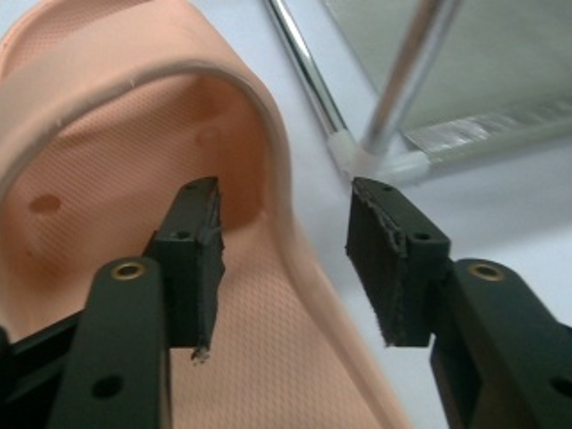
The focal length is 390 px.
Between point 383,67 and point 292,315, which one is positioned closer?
point 292,315

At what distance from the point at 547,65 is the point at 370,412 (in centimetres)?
20.1

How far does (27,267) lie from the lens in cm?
11.9

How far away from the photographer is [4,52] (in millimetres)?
148

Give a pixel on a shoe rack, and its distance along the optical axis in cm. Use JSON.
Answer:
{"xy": [404, 75], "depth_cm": 11.3}

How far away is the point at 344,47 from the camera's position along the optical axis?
0.208 m

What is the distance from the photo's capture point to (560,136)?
186 millimetres

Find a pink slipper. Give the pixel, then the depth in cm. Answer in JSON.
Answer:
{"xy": [104, 168], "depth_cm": 14.4}

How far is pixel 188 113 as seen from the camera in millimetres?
155

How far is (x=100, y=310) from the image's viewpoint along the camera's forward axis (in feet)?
0.202

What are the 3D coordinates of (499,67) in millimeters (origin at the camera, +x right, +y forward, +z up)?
(109, 205, 76)

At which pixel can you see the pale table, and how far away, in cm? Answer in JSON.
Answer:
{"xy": [542, 188], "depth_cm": 17.4}

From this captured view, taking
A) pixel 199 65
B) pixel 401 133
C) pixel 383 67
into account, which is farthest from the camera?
pixel 383 67

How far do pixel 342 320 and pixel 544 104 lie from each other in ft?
0.509

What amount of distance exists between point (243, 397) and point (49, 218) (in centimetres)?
9.1

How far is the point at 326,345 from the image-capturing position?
4.38 inches

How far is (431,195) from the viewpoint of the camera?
0.169 m

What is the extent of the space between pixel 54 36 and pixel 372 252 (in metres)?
0.158

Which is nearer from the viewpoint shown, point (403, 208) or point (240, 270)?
point (403, 208)

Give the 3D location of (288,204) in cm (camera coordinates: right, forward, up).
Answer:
(0.1, 11.9, 0.3)
